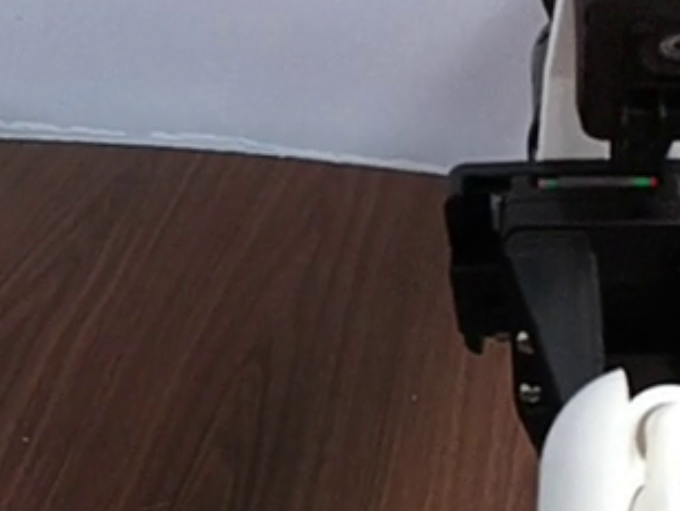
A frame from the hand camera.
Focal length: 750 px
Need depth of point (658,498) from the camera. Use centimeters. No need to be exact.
12
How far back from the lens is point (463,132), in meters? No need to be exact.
0.70
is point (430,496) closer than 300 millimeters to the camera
No
